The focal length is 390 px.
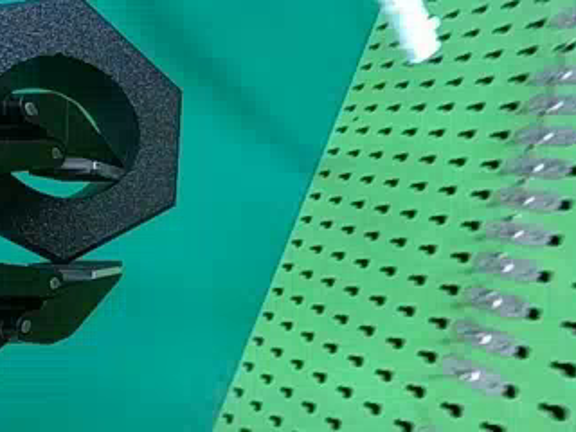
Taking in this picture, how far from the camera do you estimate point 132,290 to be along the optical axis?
1.939ft

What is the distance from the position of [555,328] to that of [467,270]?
123 mm

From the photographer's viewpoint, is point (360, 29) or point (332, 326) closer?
point (332, 326)

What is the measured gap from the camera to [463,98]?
657 millimetres

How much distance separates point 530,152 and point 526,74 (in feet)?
0.454

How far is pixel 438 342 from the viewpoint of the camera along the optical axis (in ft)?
1.781

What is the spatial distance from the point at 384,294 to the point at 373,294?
0.018m

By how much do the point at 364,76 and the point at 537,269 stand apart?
50.2cm

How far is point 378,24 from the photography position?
0.845 meters

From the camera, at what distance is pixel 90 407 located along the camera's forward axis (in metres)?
0.610

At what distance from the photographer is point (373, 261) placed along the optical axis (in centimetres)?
64.7

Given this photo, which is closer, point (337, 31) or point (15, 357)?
point (15, 357)

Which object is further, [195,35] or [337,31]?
[337,31]

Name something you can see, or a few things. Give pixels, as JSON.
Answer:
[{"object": "nut", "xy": [159, 134]}]

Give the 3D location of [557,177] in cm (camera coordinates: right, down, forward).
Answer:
(36.2, -5.2, 52.8)

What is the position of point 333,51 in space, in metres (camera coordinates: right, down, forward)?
(0.091, -0.329, 0.780)

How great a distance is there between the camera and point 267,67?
67.6 cm

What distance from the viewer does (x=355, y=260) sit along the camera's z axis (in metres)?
0.668
